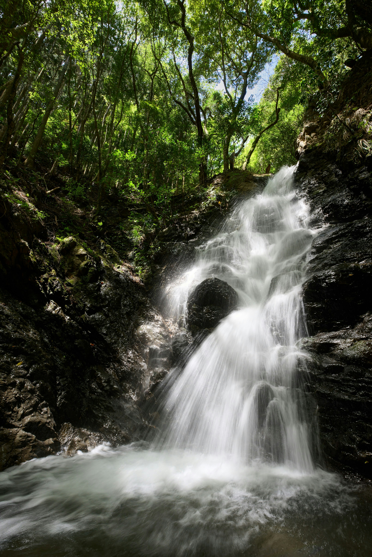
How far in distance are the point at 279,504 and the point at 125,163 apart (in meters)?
11.4

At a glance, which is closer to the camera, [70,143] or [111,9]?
[111,9]

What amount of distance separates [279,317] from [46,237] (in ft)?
20.2

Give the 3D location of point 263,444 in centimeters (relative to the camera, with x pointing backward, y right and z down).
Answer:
(-371, 125, 267)

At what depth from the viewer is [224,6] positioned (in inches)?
470

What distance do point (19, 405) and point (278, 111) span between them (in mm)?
19213

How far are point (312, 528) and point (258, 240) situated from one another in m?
7.66

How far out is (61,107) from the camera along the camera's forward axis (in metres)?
15.5

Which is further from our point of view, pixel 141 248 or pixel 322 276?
pixel 141 248

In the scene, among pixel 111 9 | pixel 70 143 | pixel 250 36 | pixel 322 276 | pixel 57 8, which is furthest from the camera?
pixel 250 36

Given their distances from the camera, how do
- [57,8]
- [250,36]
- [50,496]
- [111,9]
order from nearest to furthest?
[50,496] → [57,8] → [111,9] → [250,36]

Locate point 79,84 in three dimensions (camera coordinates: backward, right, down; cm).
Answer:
(-1423, -659, -1199)

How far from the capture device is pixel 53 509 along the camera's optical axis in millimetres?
2484

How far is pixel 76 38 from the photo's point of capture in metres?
7.06

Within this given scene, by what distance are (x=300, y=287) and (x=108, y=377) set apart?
4.60m

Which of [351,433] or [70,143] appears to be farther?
[70,143]

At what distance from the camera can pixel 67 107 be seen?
1396 cm

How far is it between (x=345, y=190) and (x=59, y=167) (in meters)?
14.1

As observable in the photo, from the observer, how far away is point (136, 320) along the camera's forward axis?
6188 millimetres

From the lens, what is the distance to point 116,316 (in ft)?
19.1

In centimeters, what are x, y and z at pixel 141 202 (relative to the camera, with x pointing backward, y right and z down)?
(-909, -177, -299)

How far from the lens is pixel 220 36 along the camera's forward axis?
43.4 ft

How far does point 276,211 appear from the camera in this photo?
9.38 meters
